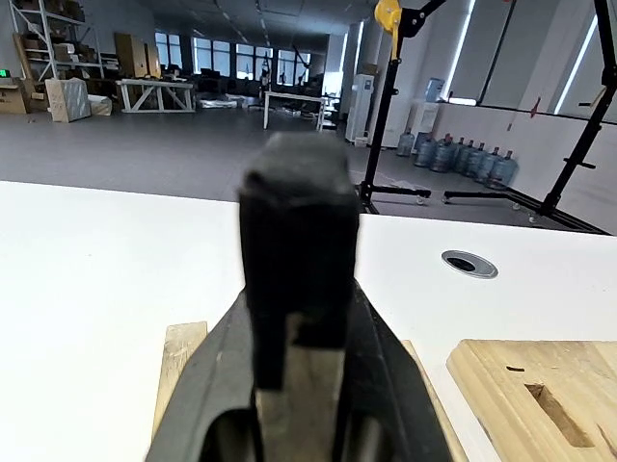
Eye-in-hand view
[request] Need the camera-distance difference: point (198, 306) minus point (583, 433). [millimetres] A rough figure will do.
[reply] around 88 mm
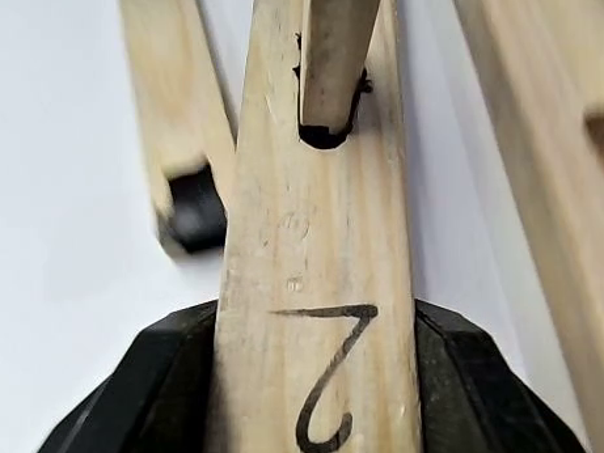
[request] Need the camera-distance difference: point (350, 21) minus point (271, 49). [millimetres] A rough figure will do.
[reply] around -41 mm
